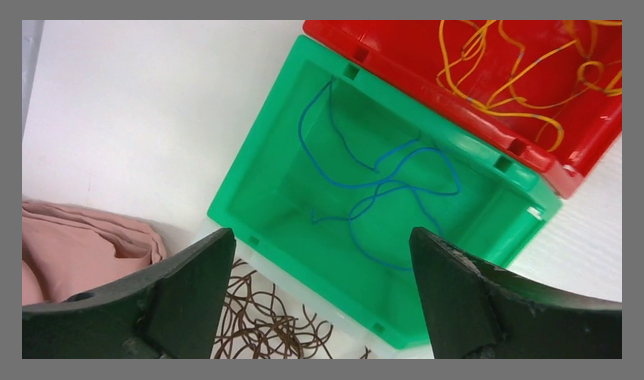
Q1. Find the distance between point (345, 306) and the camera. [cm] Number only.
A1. 18.3

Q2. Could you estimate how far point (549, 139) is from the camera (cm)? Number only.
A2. 19.2

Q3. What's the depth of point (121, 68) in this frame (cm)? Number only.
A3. 28.6

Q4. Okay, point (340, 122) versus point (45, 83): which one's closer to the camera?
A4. point (340, 122)

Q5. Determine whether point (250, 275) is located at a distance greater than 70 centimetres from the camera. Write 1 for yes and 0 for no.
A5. 0

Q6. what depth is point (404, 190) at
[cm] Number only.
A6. 24.0

